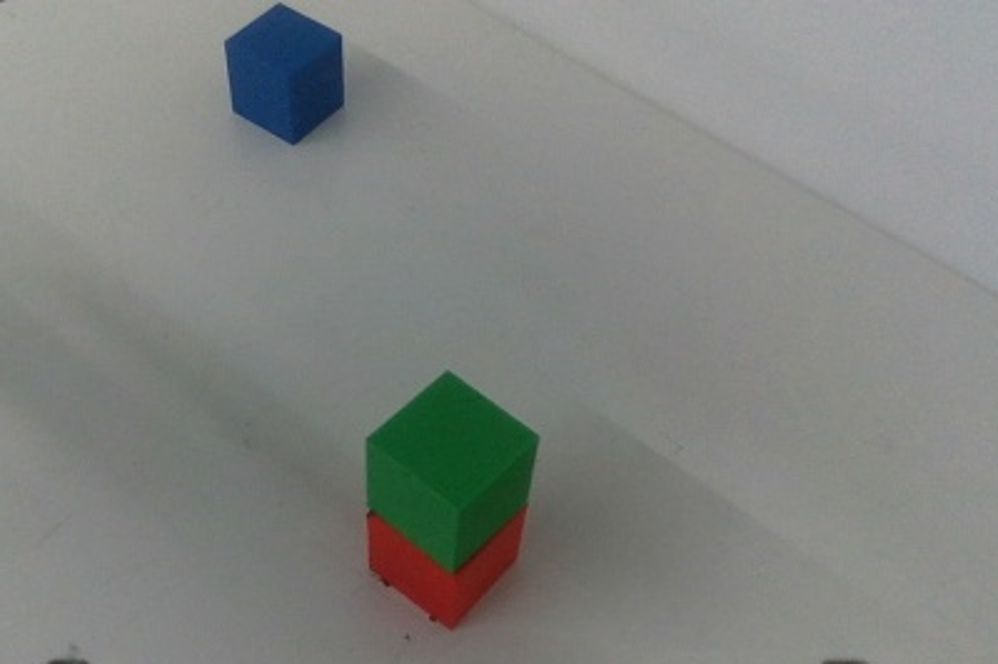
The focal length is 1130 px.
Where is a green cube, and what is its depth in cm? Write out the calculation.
Pixel: (450, 450)
Endpoints: (393, 523), (504, 412)
Span in the image = √((504 - 393)² + (523 - 412)²) = 157 px
Real span ≈ 6.5 cm
Depth = focal length · real span / span in the image = 1130 · 6.5 / 157 = 46.8 cm
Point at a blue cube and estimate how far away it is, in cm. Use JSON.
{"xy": [283, 51], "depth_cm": 64.5}
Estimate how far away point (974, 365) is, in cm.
60.0
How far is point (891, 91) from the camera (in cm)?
59.3
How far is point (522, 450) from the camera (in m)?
0.435
